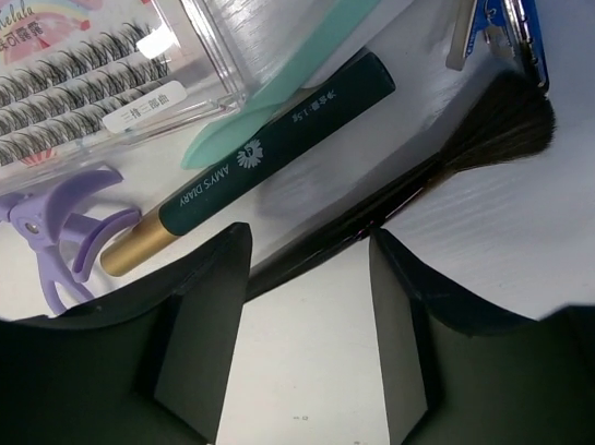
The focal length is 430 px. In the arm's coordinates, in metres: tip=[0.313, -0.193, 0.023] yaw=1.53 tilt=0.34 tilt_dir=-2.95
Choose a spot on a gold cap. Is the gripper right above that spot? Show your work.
Gold cap: at (147, 237)
Where the gripper would land: (310, 216)
Offset right in the picture ≈ -0.060 m
Offset up in the picture ≈ -0.007 m
Picture right, in the arm's axes = (cos(yaw), sin(yaw)) = (cos(1.53), sin(1.53)) = (0.041, 0.999)
Picture up, in the arm's axes = (-sin(yaw), cos(yaw)) = (-0.999, 0.041)
Move = offset right × picture right + offset up × picture up = -0.060 × (0.041, 0.999) + (-0.007) × (-0.999, 0.041) = (0.005, -0.060) m
Goal = tip + move = (0.313, -0.193) + (0.005, -0.060) = (0.318, -0.253) m
Length of the move = √(0.005² + (-0.060)²) = 0.060 m
Lined up (within 0.02 m)? 0.060 ≥ 0.02, so no
